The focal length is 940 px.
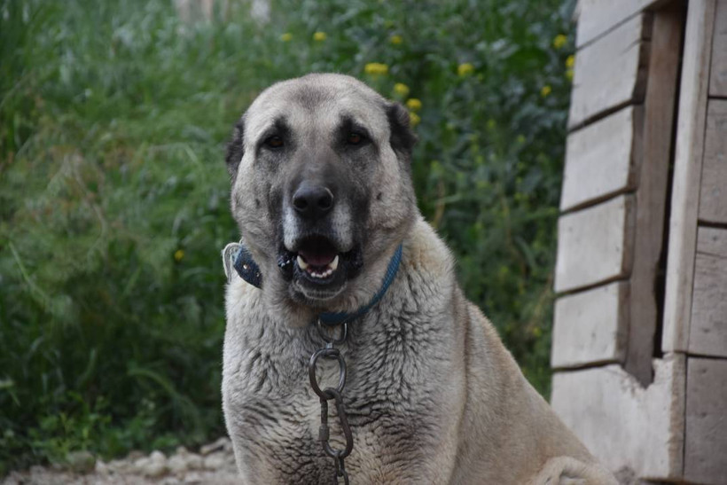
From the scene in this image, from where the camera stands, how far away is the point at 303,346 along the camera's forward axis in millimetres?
2660

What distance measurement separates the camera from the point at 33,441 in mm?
4328

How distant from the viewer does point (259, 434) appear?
2564 mm

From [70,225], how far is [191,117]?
1347 millimetres

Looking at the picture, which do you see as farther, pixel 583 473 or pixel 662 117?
pixel 662 117

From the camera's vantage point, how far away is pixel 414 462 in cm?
249

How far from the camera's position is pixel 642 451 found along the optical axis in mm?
3502

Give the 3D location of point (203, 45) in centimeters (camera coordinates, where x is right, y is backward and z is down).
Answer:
(-120, -704, -147)

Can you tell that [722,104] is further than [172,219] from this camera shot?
No

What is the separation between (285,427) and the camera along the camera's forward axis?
2541mm

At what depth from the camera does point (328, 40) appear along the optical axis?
6.16 m

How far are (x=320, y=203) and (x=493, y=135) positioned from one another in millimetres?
3293

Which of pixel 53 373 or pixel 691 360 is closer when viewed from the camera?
pixel 691 360

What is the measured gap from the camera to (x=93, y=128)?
206 inches

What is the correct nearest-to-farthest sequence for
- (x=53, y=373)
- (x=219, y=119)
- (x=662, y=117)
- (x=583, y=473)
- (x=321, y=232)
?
1. (x=321, y=232)
2. (x=583, y=473)
3. (x=662, y=117)
4. (x=53, y=373)
5. (x=219, y=119)

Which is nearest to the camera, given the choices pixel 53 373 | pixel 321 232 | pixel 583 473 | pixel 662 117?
pixel 321 232

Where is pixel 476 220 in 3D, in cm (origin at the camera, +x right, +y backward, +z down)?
(69, -571, -13)

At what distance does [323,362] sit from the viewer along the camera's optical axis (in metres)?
2.62

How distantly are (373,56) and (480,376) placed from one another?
132 inches

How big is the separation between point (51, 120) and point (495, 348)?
118 inches

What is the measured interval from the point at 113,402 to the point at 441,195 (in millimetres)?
2186

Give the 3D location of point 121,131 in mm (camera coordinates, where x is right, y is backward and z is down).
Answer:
(-1349, -5230, -617)

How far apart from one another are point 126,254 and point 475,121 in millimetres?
2261
